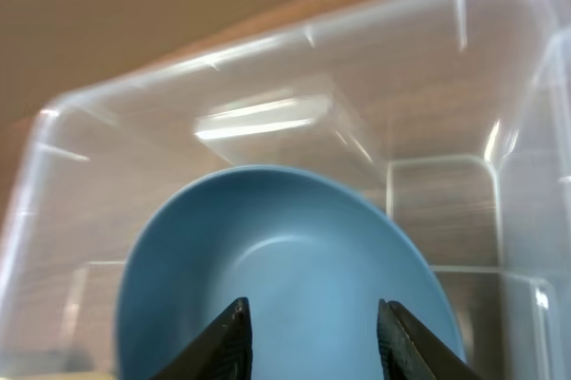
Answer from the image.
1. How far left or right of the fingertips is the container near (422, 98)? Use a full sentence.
The side-to-side move that centers the gripper on the container near (422, 98) is 4.9 centimeters right.
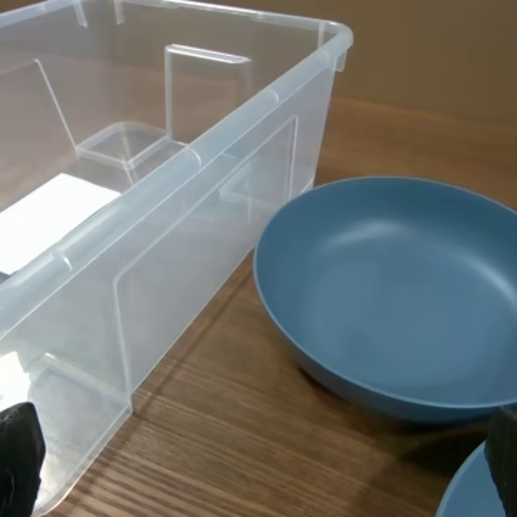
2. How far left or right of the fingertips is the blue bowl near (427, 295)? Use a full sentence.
The side-to-side move that centers the gripper on the blue bowl near (427, 295) is 10.6 centimeters right.
